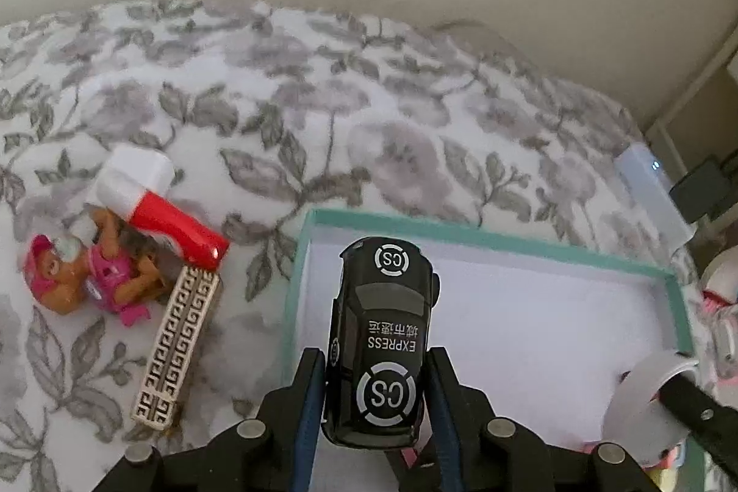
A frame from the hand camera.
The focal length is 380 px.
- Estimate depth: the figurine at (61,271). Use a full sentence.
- The distance between the lens and the figurine at (61,271) is 14 centimeters.
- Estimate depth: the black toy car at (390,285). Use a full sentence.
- The distance between the lens and the black toy car at (390,285) is 12 centimeters.
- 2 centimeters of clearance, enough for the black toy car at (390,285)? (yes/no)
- no
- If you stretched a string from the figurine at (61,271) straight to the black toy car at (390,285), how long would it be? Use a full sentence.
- The vector from the figurine at (61,271) to the black toy car at (390,285) has a length of 16 centimeters.
